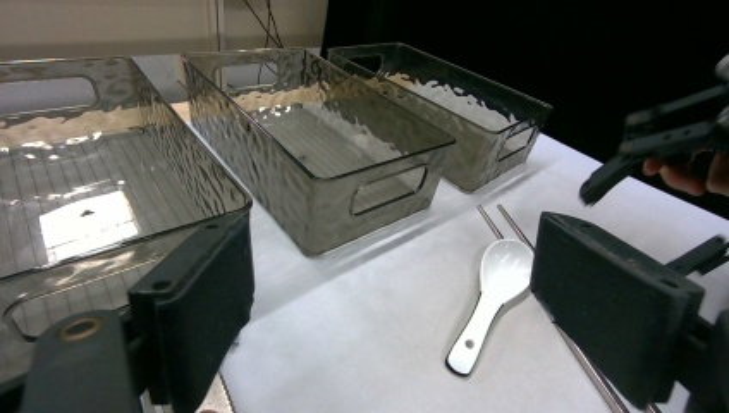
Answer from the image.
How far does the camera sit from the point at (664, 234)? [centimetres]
About 41.8 centimetres.
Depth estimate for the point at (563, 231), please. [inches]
That's 3.4 inches.
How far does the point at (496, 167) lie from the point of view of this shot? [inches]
About 16.6 inches.
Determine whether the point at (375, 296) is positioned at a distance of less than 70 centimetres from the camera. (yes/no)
Yes.
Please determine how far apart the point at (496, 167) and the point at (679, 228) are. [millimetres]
It comes to 233 millimetres.
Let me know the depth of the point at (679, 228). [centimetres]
43.5 centimetres from the camera.
